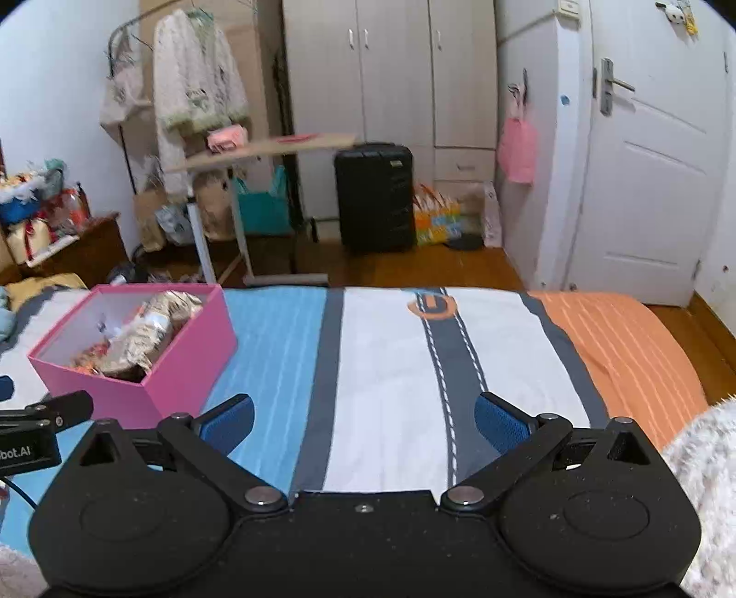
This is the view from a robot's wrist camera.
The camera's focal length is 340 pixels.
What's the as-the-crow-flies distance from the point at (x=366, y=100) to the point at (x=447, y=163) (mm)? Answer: roughly 538 millimeters
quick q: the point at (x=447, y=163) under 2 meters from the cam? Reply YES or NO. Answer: YES
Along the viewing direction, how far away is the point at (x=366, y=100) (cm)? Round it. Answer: 144 centimeters.
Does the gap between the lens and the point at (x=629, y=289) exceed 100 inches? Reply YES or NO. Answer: NO
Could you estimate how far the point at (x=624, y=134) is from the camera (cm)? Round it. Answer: About 86 centimeters.
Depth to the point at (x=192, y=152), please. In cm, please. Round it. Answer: 150 centimeters.
